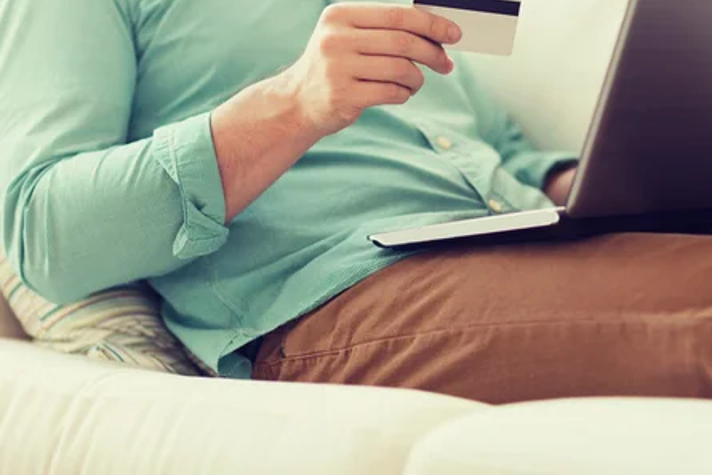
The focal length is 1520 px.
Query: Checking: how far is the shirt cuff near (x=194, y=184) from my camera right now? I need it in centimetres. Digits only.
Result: 124.5
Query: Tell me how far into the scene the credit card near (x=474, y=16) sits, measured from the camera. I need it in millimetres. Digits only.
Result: 1200
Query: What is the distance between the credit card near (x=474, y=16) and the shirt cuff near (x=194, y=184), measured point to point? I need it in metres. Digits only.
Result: 0.270
